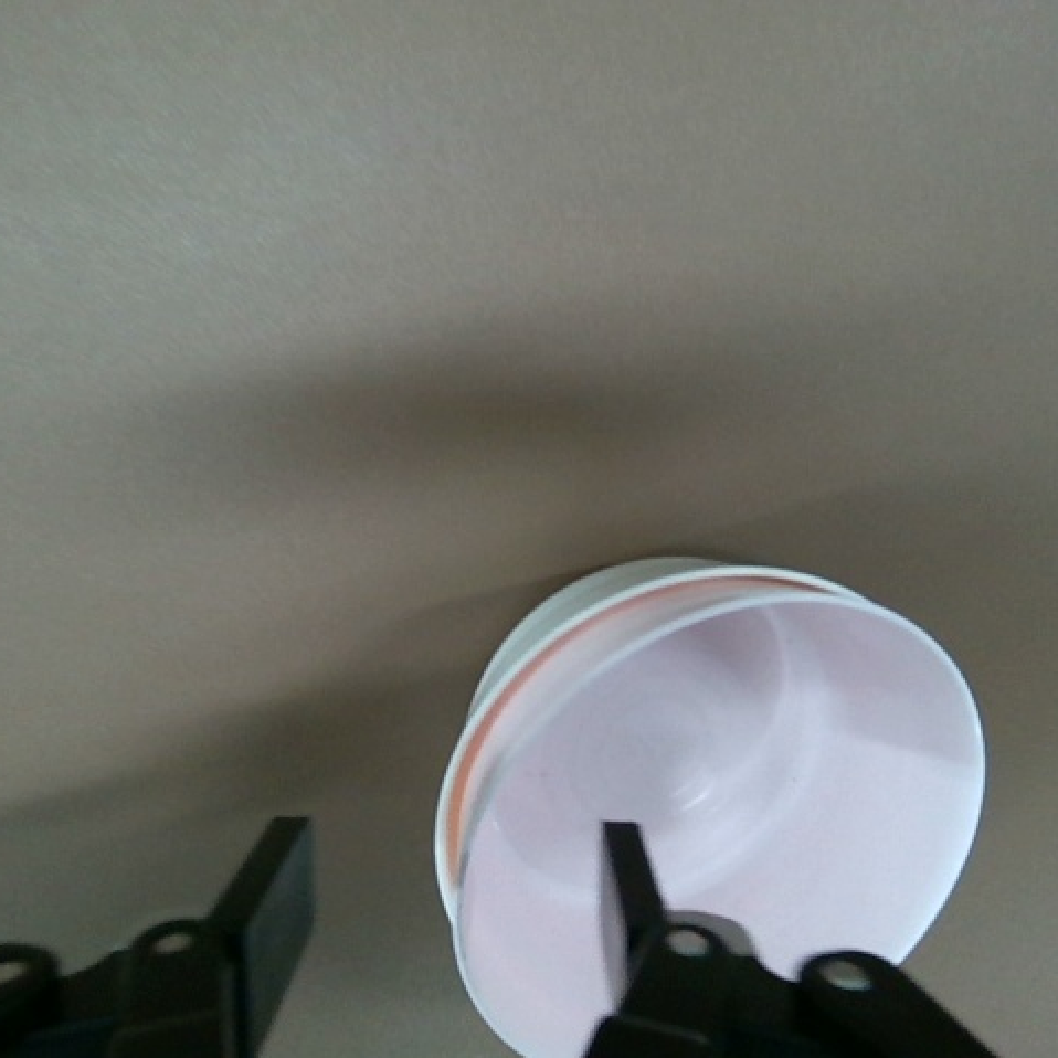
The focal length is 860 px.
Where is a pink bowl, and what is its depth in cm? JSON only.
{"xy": [745, 820], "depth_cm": 21.8}
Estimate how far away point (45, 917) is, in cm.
21.4
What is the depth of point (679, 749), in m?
0.215
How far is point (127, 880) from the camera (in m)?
0.214
